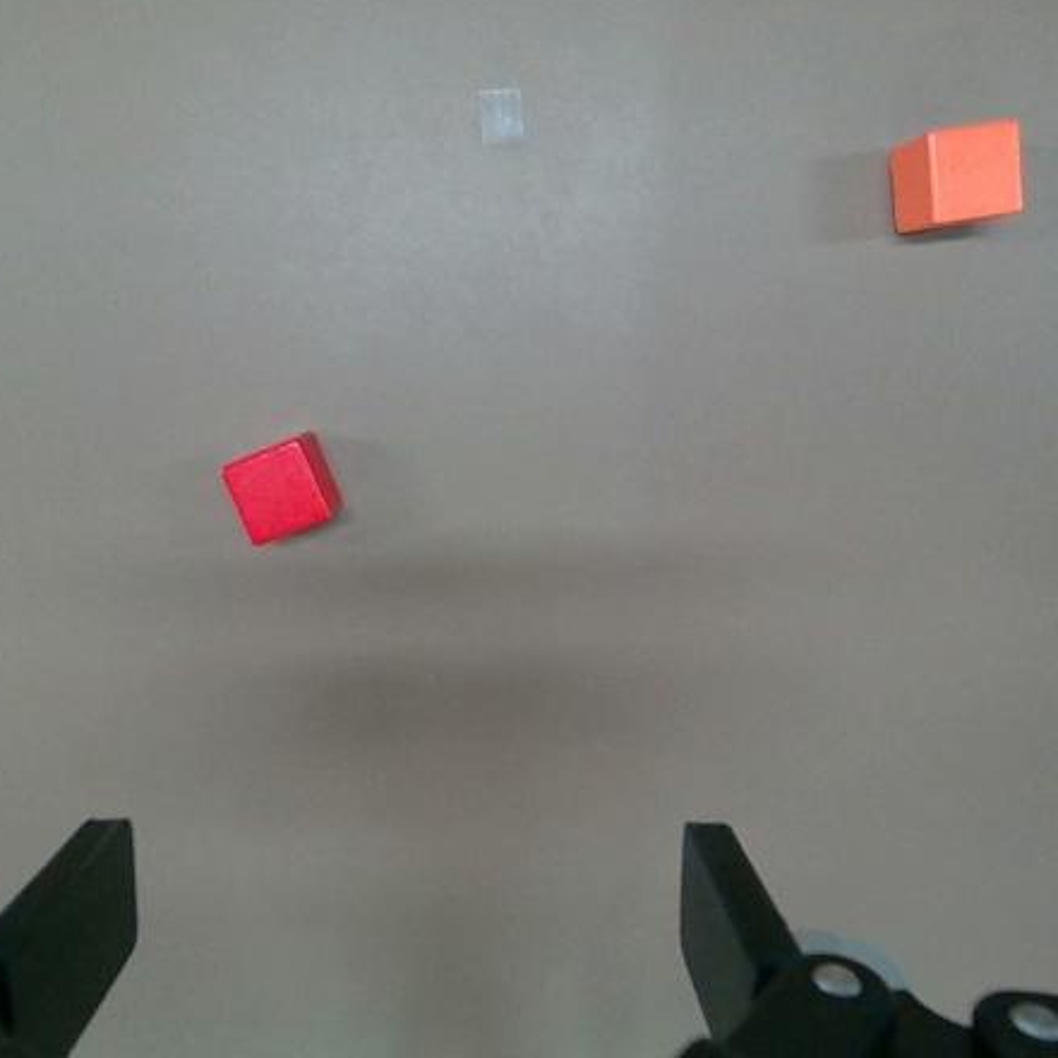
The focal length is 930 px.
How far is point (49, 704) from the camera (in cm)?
58.8
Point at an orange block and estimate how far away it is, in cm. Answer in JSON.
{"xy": [958, 173], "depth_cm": 50.4}
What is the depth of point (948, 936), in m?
0.617
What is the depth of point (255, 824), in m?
0.601
